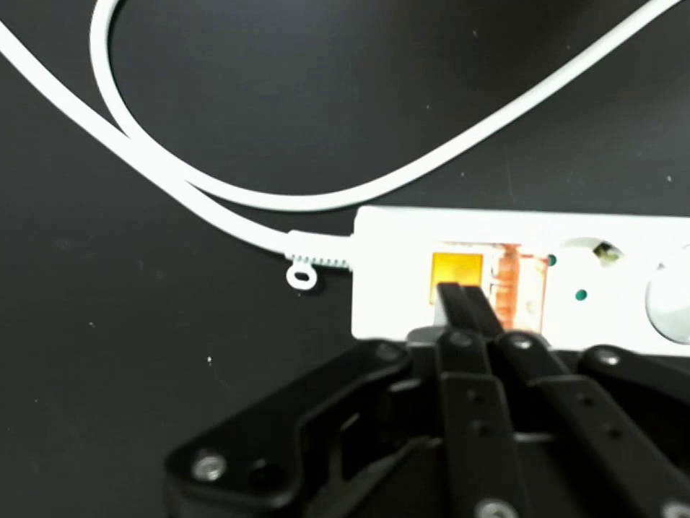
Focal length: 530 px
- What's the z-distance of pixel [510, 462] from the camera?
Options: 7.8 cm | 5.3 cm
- 7.8 cm
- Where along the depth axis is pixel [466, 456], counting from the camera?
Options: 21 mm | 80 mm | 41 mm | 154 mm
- 80 mm
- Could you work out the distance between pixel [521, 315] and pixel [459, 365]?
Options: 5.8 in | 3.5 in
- 3.5 in
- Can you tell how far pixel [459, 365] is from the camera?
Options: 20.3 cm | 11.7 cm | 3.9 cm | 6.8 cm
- 11.7 cm
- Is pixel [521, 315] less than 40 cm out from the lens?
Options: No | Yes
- Yes
